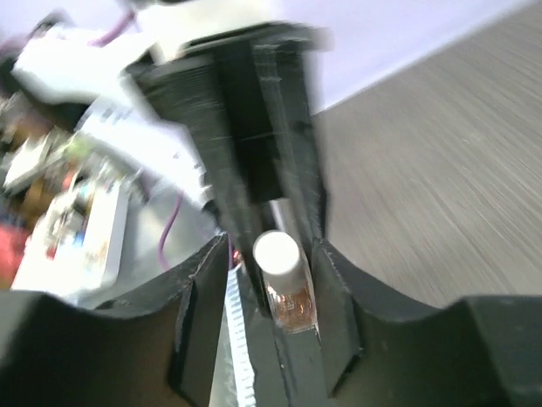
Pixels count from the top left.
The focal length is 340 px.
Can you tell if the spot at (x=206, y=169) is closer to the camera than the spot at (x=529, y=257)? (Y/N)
Y
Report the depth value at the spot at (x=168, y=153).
That's 459mm.
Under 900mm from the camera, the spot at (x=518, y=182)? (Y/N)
Y
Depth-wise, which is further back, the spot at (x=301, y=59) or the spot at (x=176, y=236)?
That's the spot at (x=176, y=236).
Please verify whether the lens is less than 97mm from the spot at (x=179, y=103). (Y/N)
N
